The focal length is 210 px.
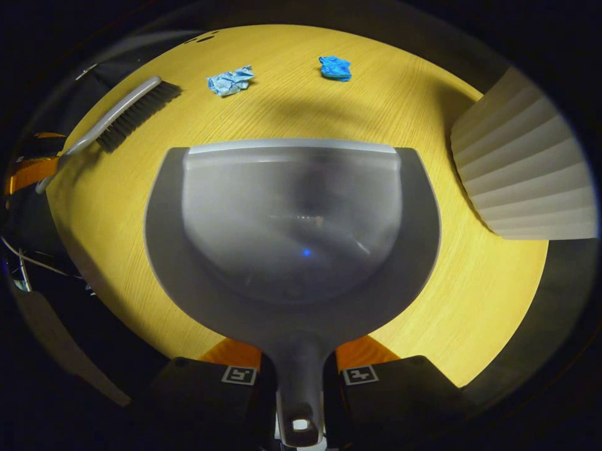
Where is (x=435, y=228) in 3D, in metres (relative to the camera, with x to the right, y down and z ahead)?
(0.097, 0.002, 0.122)

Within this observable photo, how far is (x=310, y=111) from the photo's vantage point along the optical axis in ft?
0.58

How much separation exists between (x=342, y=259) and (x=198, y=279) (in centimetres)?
11.2

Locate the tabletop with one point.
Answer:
(476, 300)

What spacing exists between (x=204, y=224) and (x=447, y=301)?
256 millimetres

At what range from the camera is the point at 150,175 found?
16.2 centimetres

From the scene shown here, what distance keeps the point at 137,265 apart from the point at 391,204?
0.835ft

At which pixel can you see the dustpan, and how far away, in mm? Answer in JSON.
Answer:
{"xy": [295, 232], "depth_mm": 156}

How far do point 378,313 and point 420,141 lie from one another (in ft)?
0.66

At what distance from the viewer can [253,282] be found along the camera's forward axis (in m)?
0.15

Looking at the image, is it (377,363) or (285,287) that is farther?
(285,287)

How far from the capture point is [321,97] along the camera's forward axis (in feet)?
0.59

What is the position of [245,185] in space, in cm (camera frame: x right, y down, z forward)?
(-4.4, -3.7, 15.4)

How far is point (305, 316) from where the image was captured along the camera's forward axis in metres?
0.12

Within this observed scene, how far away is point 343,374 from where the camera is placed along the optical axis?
0.06 m

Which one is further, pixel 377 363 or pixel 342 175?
pixel 342 175

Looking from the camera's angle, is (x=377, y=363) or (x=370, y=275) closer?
(x=377, y=363)

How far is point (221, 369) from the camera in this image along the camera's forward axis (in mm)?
60

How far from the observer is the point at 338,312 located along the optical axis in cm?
12.6
